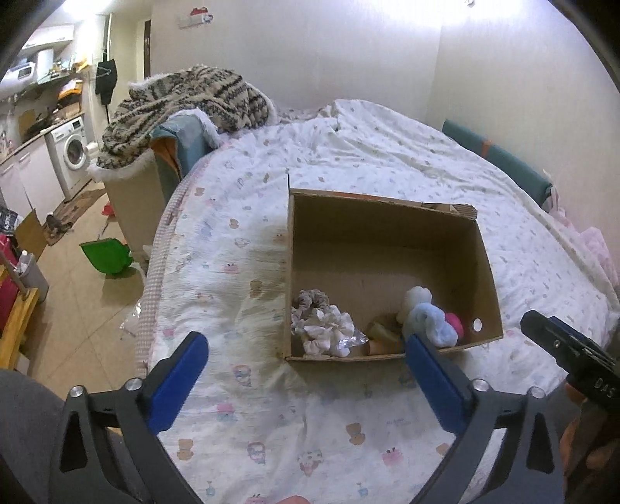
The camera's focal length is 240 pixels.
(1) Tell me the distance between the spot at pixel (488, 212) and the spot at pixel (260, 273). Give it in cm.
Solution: 77.0 centimetres
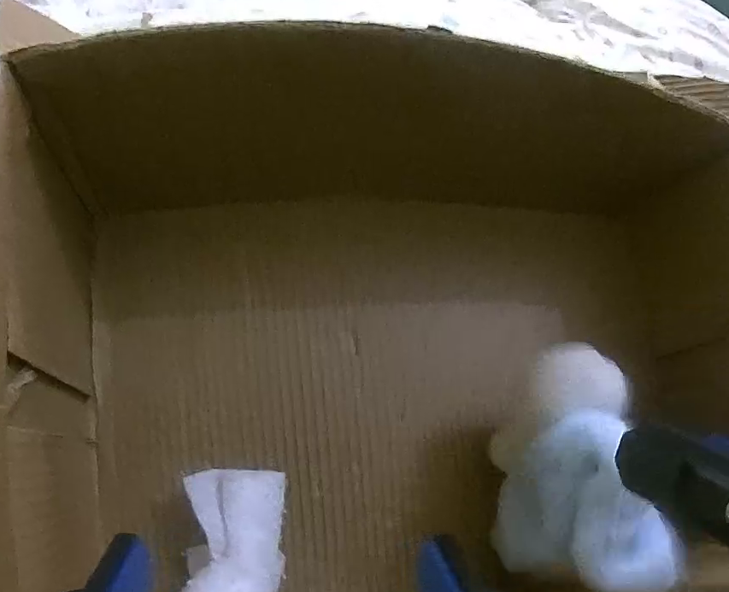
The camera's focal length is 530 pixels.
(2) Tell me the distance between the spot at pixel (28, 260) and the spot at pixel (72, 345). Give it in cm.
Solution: 4.5 centimetres
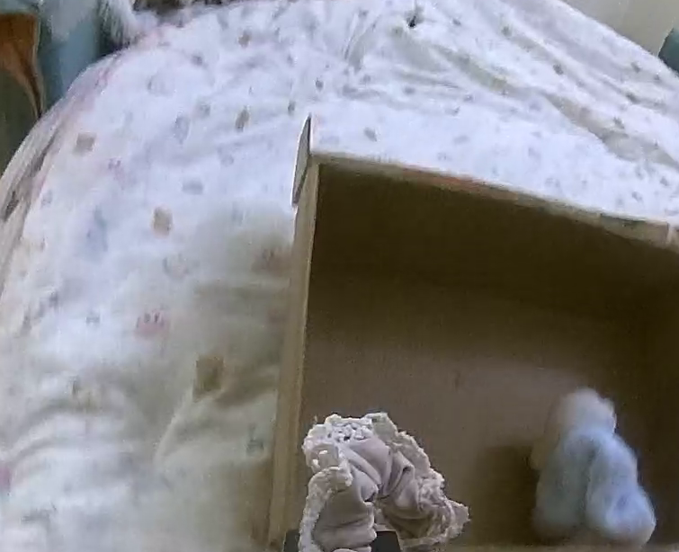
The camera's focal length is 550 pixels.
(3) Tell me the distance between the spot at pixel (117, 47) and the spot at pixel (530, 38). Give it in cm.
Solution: 96.9 centimetres
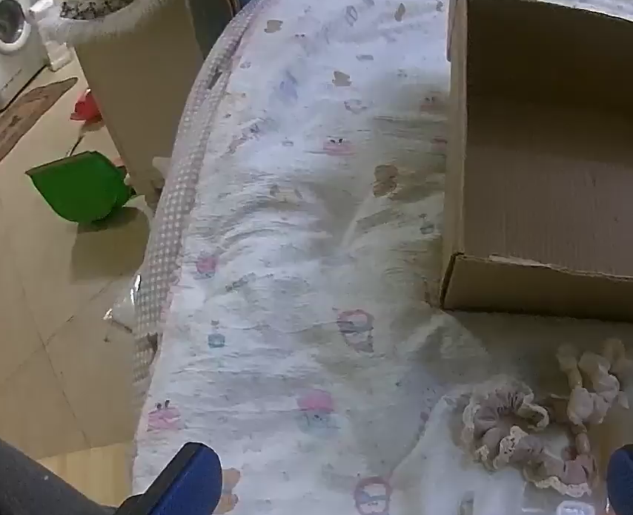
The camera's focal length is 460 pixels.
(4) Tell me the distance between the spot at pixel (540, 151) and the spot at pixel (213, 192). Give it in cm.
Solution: 25.2 centimetres
